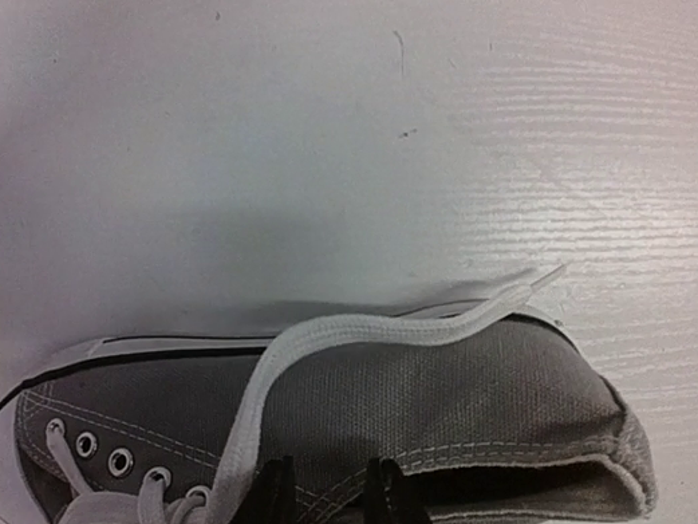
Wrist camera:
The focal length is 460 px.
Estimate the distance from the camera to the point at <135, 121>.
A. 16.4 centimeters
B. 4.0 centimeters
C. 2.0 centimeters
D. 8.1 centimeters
A.
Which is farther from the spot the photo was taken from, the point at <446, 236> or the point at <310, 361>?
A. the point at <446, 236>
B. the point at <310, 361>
A.
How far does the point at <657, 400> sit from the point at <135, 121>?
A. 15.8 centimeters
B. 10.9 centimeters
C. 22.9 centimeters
C.
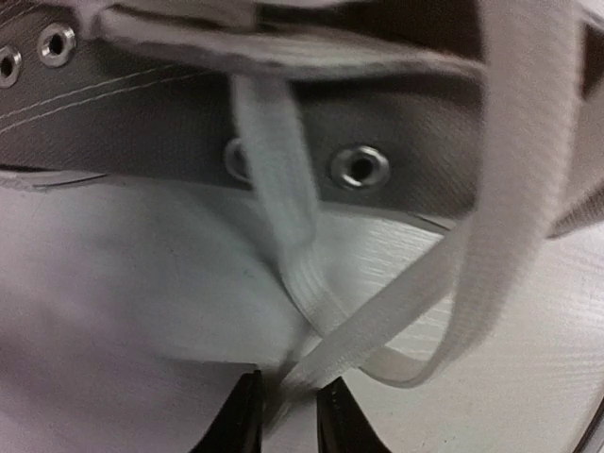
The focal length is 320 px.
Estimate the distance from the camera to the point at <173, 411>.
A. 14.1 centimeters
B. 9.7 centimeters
B.
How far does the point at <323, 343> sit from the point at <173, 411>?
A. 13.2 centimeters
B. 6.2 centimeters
B.
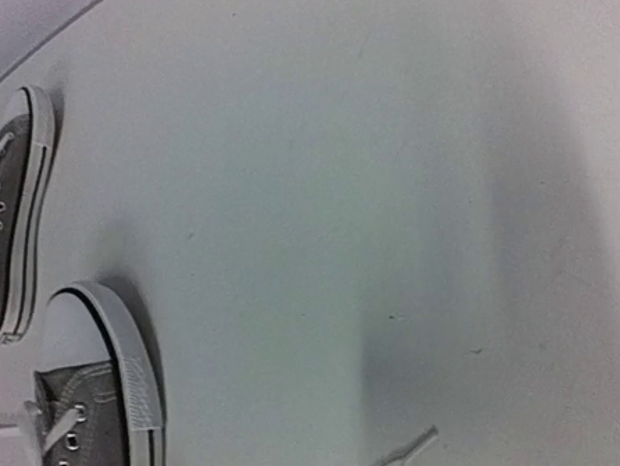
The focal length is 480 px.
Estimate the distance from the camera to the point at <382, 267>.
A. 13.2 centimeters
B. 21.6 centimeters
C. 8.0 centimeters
B.
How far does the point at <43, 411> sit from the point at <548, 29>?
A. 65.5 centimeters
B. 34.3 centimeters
B.
